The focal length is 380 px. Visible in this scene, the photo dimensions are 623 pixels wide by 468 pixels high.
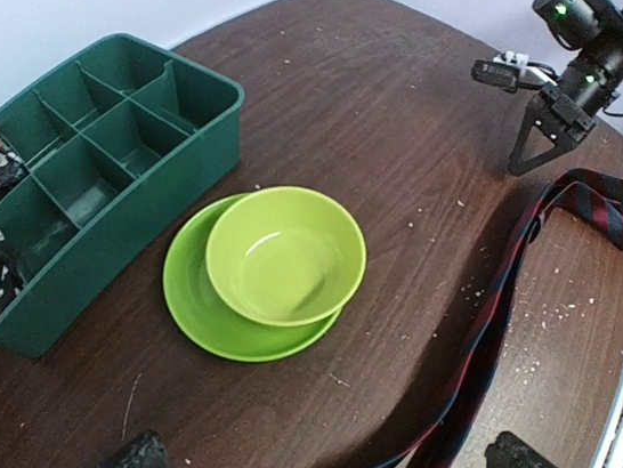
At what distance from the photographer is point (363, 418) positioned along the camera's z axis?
0.262 meters

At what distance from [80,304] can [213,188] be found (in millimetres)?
165

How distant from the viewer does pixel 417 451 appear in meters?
0.248

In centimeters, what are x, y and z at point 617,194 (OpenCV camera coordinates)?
(36.3, -5.4, 35.6)

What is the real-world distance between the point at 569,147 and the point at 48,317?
49.5cm

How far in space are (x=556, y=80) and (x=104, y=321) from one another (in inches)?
19.68

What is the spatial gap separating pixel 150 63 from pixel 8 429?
15.45 inches

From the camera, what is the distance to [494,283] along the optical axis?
302 mm

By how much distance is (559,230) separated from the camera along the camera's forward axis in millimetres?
372

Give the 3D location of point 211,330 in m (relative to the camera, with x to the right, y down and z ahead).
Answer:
(-0.076, 0.073, 0.279)

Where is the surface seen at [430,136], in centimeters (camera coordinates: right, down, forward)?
(13.9, -11.6, 42.9)

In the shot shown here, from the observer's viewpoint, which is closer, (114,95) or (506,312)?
(506,312)

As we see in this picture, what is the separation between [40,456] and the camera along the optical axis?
8.64 inches

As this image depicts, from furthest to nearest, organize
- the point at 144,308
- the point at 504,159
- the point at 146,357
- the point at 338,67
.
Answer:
the point at 338,67 → the point at 504,159 → the point at 144,308 → the point at 146,357

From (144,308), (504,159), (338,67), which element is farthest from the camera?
(338,67)

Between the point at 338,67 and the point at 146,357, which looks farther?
the point at 338,67

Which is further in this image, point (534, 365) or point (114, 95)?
point (114, 95)

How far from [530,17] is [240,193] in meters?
0.603

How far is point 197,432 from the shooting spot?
0.248 m

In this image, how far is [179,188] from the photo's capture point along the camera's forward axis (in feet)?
1.027

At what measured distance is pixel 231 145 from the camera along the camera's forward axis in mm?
343

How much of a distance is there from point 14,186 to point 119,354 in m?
0.183

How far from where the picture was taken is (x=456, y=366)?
27.4 centimetres
